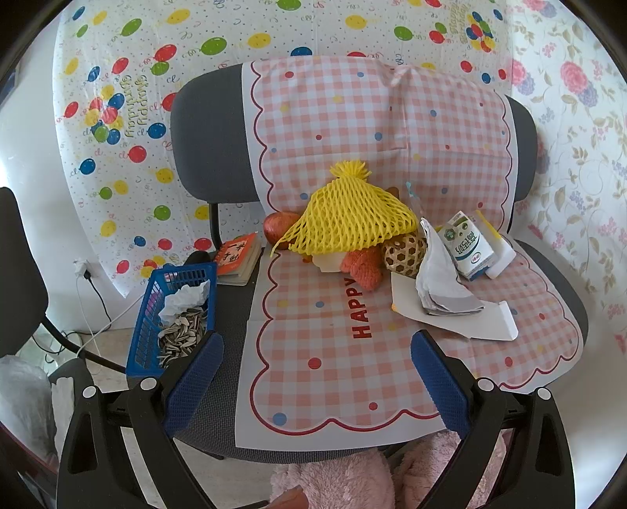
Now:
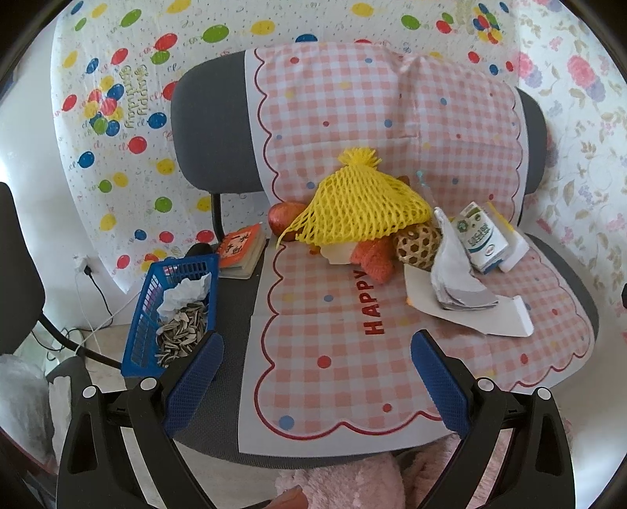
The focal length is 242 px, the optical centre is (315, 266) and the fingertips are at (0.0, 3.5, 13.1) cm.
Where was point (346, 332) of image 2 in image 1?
[335, 336]
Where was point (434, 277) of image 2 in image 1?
[419, 284]
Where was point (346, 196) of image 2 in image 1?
[336, 208]
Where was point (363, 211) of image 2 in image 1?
[352, 222]
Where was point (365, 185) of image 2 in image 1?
[354, 197]
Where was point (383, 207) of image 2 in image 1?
[370, 218]
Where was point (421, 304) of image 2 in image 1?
[406, 310]
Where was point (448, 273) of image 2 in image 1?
[433, 281]
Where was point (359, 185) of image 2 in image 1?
[348, 197]
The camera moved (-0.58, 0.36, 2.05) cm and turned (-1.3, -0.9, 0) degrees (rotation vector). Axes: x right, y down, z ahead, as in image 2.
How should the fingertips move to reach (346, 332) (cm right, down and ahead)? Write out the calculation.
Same point in image 1: (335, 336)
Lens distortion: small
Corrected for the turn = (335, 336) rotated by (1.3, 0.9, 0) degrees = (339, 330)
Parallax in x = 339 − 346 = -7 px, too small to triangulate
Depth ≈ 26.9 cm
Right of the camera ≈ 3.5 cm
Down from the camera ≈ 7.6 cm
From the fingertips = (right, down, depth) − fingertips = (3.5, 7.6, 26.9) − (0.0, 3.5, 13.1) = (3.5, 4.1, 13.8) cm
If I closed now, would that point be between the fingertips? no
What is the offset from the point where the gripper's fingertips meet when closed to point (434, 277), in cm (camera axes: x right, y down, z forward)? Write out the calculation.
Same point in image 1: (419, 284)
Lens distortion: too large to triangulate
Depth ≈ 25.8 cm
Right of the camera ≈ 13.8 cm
Down from the camera ≈ 1.2 cm
From the fingertips = (right, down, depth) − fingertips = (13.8, 1.2, 25.8) − (0.0, 3.5, 13.1) = (13.8, -2.3, 12.7) cm
If I closed now, would that point be between the fingertips? no
